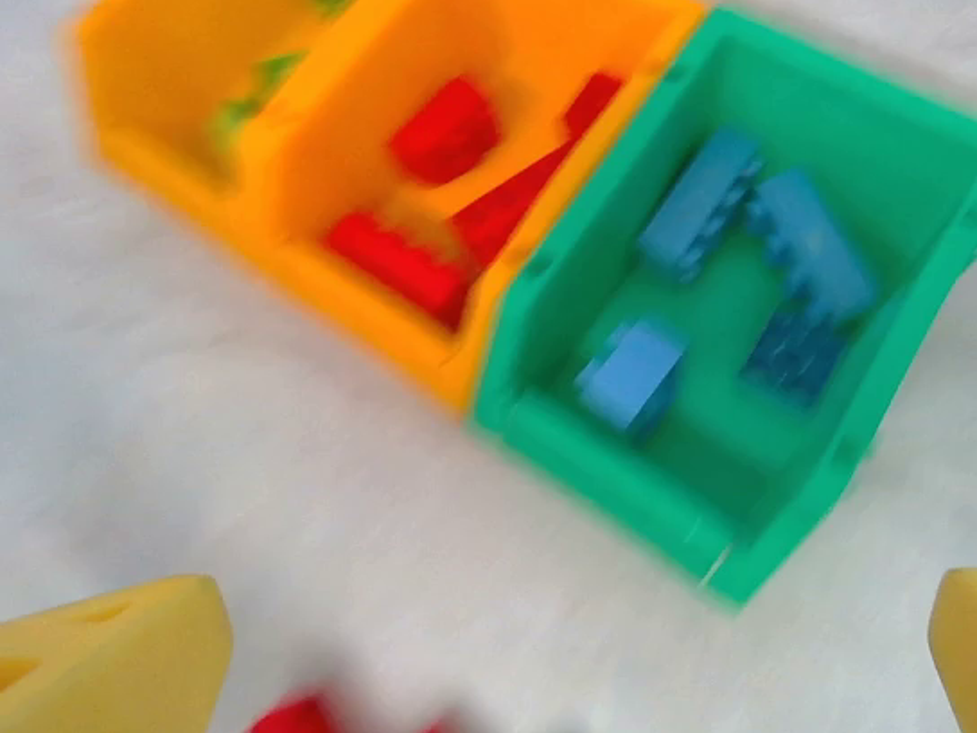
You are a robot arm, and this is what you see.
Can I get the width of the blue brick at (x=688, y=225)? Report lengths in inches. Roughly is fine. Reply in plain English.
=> My estimate is 1 inch.
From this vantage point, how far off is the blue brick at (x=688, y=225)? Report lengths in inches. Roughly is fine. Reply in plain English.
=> Roughly 11 inches from the viewpoint.
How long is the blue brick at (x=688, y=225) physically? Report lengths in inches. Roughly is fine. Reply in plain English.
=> Best guess, 3 inches.
